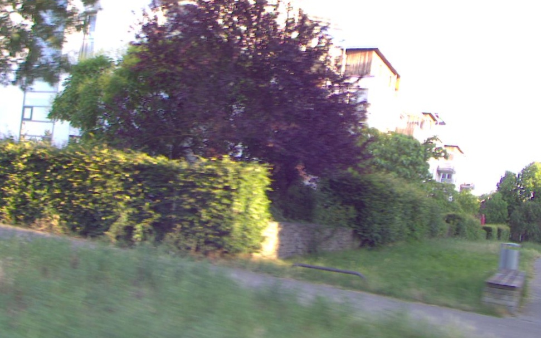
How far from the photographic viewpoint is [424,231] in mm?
23404

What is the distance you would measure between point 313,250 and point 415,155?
17.0 m

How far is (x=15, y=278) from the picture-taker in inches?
235

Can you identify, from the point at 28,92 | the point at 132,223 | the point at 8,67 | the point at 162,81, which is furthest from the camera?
the point at 162,81

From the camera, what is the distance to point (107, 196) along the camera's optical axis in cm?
1256

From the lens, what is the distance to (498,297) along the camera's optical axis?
8992 millimetres

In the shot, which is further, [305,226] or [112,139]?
[112,139]

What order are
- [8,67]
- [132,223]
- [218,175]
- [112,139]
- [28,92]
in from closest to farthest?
[28,92]
[8,67]
[218,175]
[132,223]
[112,139]

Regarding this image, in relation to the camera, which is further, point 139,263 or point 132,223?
point 132,223

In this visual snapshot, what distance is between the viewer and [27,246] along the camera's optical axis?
8.60 meters

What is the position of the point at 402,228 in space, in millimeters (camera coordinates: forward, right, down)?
(21865, 5228, 2283)

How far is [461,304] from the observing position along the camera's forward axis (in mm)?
9147

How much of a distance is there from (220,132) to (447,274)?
6.70m

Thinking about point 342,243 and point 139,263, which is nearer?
point 139,263

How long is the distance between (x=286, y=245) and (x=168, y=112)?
4.59 m

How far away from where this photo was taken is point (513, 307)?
29.1ft

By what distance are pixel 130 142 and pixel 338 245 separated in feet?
23.6

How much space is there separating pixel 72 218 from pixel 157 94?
6.10 metres

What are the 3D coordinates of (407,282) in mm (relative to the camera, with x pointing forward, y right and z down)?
(11340, 2841, 2266)

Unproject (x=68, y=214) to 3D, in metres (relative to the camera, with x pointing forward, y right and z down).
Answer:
(13.51, -5.03, 1.10)

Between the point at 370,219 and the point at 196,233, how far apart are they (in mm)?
8922

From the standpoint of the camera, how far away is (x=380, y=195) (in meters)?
19.4

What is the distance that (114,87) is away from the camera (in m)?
16.2
